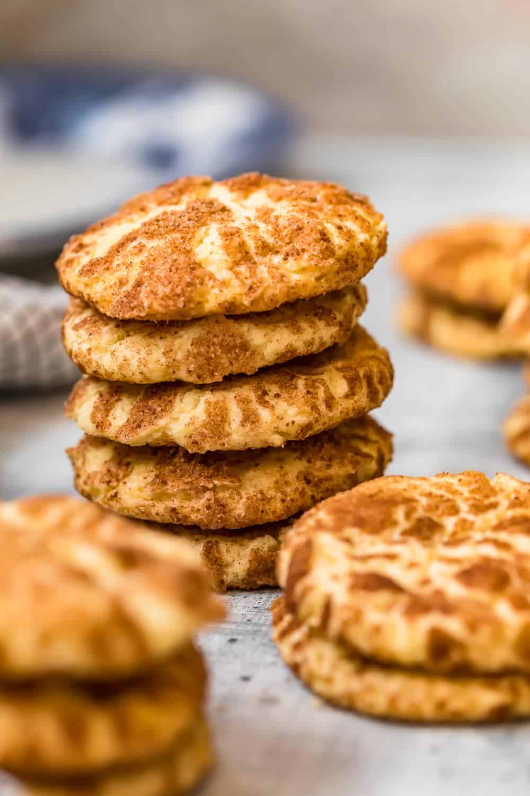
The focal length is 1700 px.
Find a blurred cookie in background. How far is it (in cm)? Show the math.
Pixel: (455, 329)
Endpoints: (399, 308), (521, 353)
Span in pixels = √((521 - 399)² + (353 - 308)²) = 130 px
True span ≈ 4.2 cm
Depth = focal length · true span / span in pixels = 1700 · 4.2 / 130 = 54.9 cm
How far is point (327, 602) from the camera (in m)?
0.307
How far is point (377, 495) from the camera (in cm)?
33.5
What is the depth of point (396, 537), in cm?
32.2
